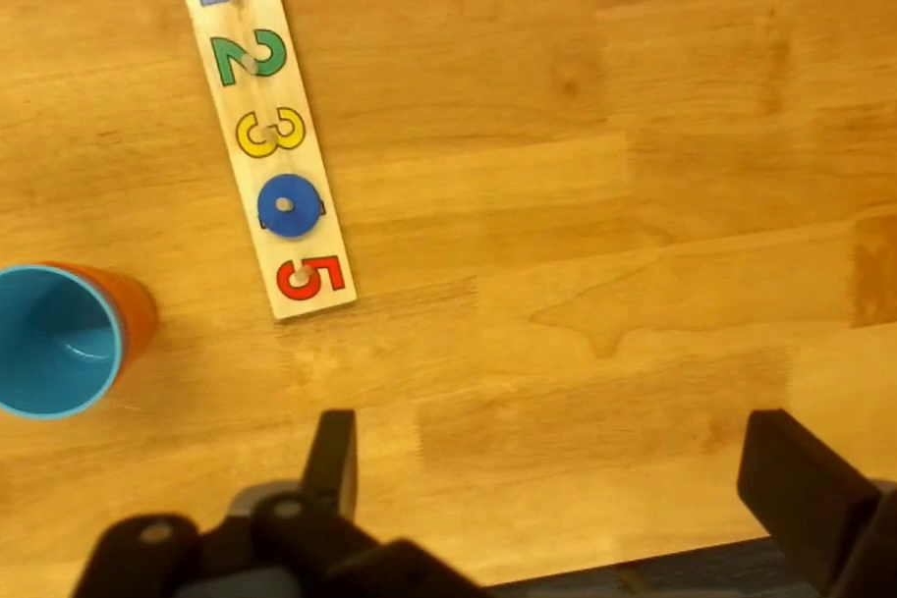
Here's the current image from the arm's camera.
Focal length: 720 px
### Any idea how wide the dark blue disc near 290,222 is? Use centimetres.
3.9 centimetres

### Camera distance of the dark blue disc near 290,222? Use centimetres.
44.6 centimetres

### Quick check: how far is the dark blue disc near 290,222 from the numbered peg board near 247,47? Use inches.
4.2 inches

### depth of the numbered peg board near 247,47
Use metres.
0.432 metres

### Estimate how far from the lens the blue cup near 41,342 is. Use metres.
0.428 metres

